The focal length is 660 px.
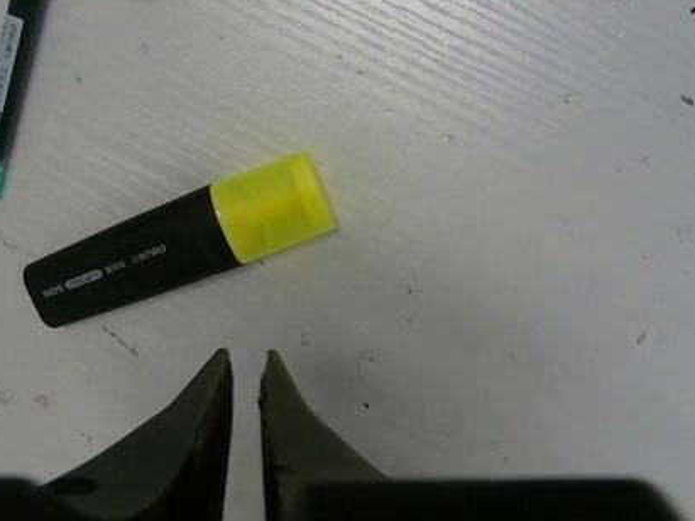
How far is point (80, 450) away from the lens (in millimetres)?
237

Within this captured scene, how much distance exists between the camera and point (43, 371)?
0.231 m

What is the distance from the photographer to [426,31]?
20.6 cm

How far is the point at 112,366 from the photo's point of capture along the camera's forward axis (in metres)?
0.230

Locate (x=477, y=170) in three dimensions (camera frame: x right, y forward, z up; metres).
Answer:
(0.040, 0.214, 0.028)

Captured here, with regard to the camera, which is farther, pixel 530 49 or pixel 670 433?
pixel 670 433

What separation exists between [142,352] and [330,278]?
72mm

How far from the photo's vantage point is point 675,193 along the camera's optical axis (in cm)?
21.4

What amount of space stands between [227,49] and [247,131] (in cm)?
2.6

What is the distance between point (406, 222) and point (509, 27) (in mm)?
65

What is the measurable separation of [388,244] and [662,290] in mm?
88

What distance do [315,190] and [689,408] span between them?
14.3 centimetres

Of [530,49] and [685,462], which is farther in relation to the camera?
[685,462]

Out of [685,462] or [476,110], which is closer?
[476,110]

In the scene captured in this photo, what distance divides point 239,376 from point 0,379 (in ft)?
0.298

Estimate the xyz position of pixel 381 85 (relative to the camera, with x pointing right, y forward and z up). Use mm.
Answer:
(10, 209, 54)

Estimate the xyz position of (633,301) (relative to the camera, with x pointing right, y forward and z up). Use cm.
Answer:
(9.1, 22.1, -1.4)

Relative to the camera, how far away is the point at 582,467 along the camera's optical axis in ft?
0.767

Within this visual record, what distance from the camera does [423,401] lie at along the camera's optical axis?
0.754ft

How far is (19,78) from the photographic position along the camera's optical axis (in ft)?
0.677

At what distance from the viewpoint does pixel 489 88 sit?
20.9 cm
